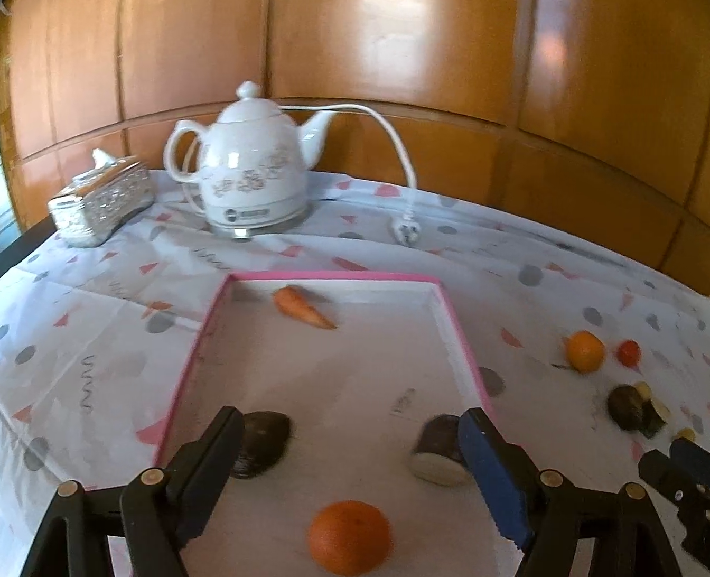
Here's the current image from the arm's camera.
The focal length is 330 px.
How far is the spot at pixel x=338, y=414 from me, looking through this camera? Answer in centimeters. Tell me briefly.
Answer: Maybe 19.7 centimetres.
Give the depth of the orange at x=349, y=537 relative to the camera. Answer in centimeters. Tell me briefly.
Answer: Its depth is about 11.0 centimetres.
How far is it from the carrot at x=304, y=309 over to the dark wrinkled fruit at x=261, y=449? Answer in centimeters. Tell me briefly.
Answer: Best guess: 13.5 centimetres.
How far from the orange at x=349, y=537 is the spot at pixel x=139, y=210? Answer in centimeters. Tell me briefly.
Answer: It's about 58.0 centimetres.
